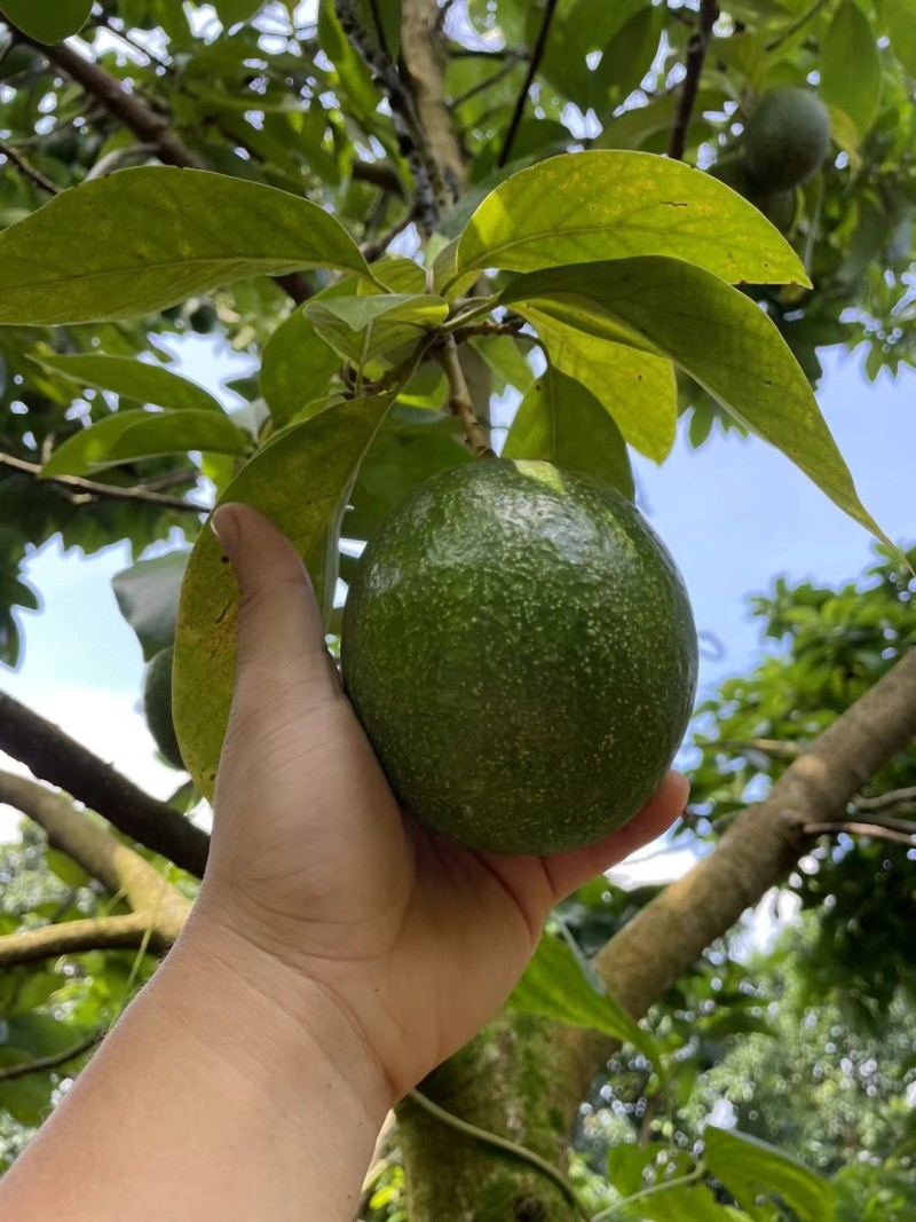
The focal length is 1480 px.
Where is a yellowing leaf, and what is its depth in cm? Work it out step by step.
Position in the image: (213, 582)
Edges: (183, 758), (355, 399)
Span in pixels = √((355 − 183)² + (758 − 399)²) = 398 px
True span ≈ 11.5 cm
Depth = focal length × true span / span in pixels = 1480 × 11.5 / 398 = 42.8 cm
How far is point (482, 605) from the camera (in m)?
0.378
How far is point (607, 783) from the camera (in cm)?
38.2
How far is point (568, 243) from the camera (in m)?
0.396
